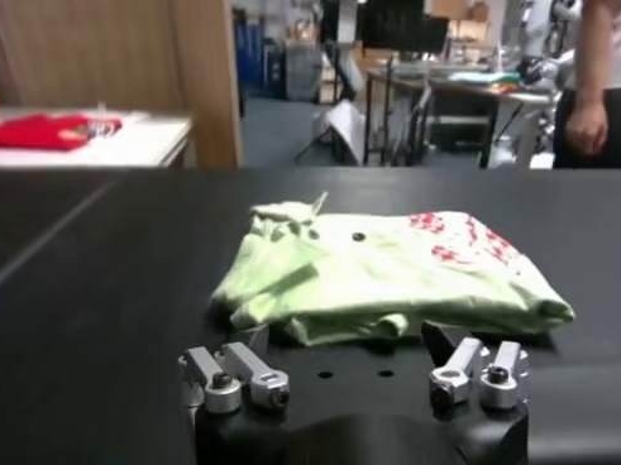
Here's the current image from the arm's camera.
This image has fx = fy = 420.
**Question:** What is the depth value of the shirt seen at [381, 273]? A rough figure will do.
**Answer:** 362 mm

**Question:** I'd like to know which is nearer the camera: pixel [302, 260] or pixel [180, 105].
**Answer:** pixel [302, 260]

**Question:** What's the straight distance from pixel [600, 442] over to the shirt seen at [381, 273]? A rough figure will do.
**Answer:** 190 mm

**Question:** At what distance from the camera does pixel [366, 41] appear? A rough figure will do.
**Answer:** 2249 mm

